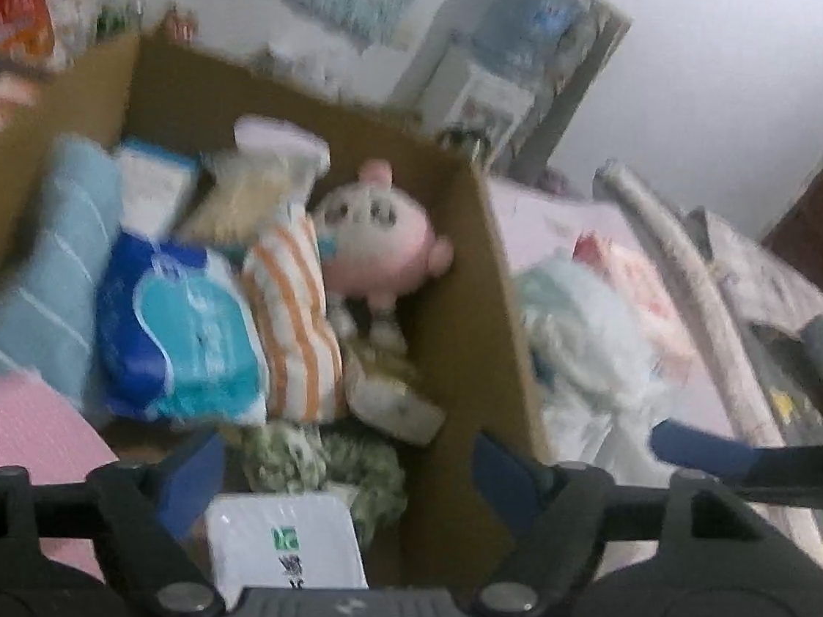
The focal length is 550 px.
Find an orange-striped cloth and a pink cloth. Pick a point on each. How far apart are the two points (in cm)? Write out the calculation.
Orange-striped cloth: at (283, 268), depth ~ 30.5 cm
Pink cloth: at (15, 420), depth ~ 18.7 cm
Difference in the image plane ~ 11.7 cm
Depth difference = 30.5 - 18.7 = 11.8 cm
Straight-line distance = sqrt(difference in the image plane**2 + depth difference**2) = sqrt(11.7**2 + 11.8**2) = 16.6 cm
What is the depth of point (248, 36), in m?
1.612
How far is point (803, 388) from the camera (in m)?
0.670
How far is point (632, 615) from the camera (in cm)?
5.2
